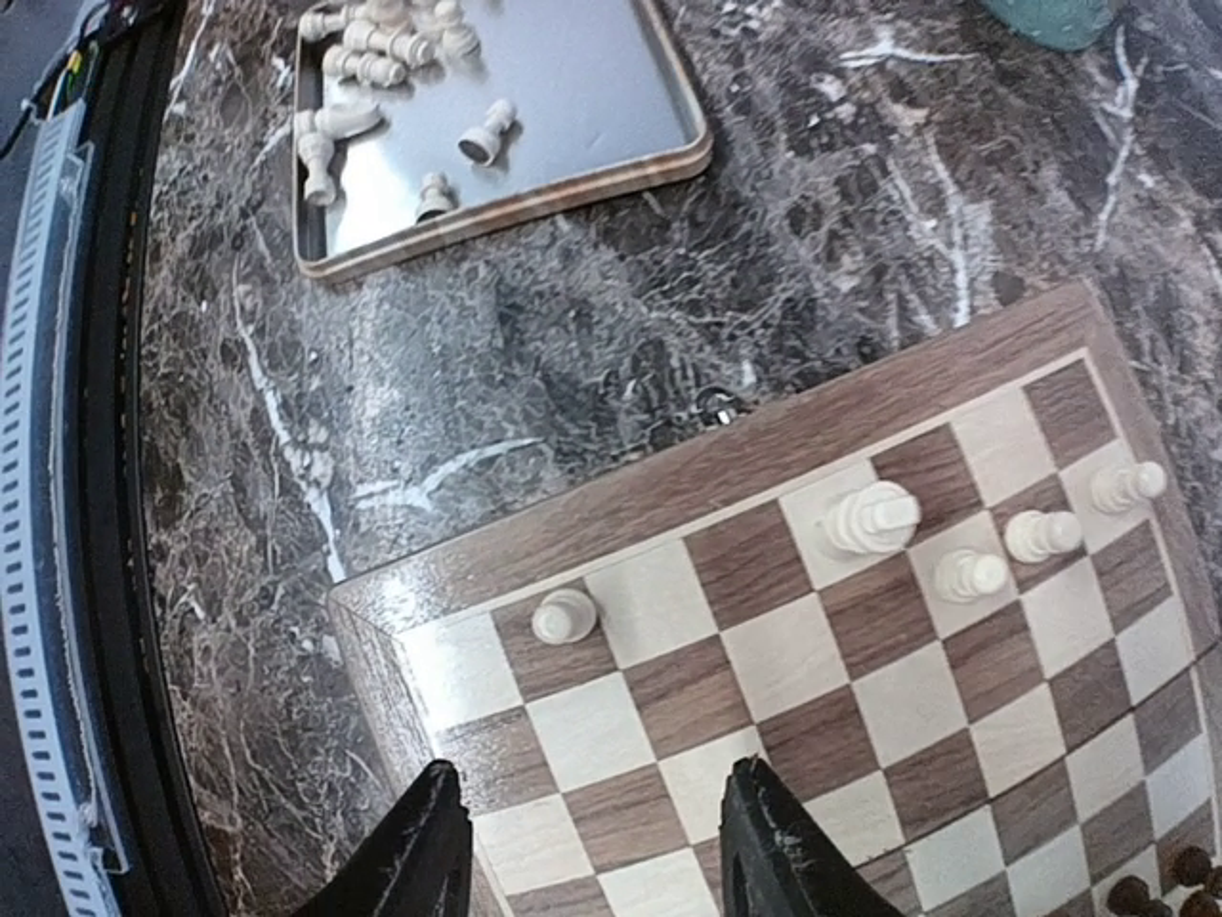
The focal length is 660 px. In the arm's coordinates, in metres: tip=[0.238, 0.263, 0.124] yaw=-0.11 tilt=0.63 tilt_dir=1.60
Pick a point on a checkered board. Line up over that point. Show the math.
Checkered board: pixel (1003, 753)
Going straight down, the gripper lands at: (628, 692)
Error right in the image ≈ 0.119 m
Error up in the image ≈ -0.027 m
Image right, in the arm's axes = (cos(yaw), sin(yaw)) = (cos(-0.11), sin(-0.11)) = (0.994, -0.110)
Image up, in the arm's axes = (-sin(yaw), cos(yaw)) = (0.110, 0.994)
Move = error right * image right + error up * image up = 0.119 * (0.994, -0.110) + (-0.027) * (0.110, 0.994) = (0.115, -0.040) m
New position = tip + move = (0.238, 0.263) + (0.115, -0.040) = (0.353, 0.223) m
Length of the move = sqrt(0.115^2 + (-0.040)^2) = 0.122 m
Already lined up (within 0.02 m)? 0.122 >= 0.02, so no
